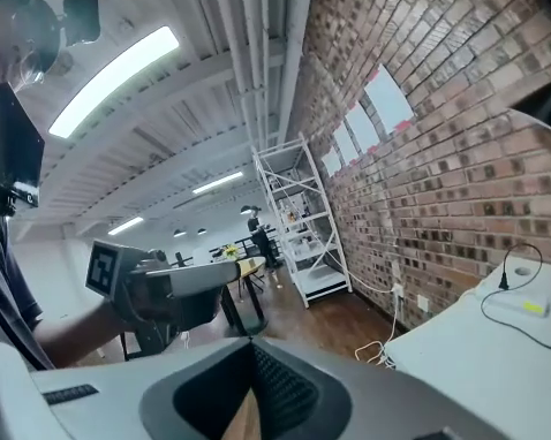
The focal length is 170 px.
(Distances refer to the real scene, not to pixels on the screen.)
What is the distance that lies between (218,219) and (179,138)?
2.084m

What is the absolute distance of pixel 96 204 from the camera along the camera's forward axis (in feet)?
9.084

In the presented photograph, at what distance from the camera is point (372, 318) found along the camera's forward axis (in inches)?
52.11

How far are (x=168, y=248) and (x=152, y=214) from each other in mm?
974

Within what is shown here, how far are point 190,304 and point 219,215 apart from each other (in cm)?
414.4

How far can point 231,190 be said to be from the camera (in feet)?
13.726

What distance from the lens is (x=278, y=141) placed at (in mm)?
3234

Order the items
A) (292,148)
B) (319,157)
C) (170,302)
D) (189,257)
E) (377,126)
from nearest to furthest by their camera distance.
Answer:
(170,302)
(377,126)
(319,157)
(292,148)
(189,257)

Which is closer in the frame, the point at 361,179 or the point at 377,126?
the point at 377,126

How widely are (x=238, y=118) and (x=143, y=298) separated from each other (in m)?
3.149

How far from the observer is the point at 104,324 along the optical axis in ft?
0.460

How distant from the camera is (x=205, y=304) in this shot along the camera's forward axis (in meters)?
0.192

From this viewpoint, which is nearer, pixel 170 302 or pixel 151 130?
pixel 170 302

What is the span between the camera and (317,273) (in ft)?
7.892

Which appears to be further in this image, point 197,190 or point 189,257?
point 189,257

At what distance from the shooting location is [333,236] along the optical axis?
6.509 ft

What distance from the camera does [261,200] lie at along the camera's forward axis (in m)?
4.200

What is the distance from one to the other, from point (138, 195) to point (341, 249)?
146.39 inches

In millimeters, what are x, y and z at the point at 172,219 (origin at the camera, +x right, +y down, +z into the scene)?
(-2587, -79, 3952)

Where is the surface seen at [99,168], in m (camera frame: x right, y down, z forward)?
(-2.793, -0.977, 2.012)

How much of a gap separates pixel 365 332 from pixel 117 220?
532.2cm

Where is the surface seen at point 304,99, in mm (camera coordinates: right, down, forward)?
(305, -1178, 1584)

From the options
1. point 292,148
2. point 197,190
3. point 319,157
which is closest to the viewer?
point 319,157
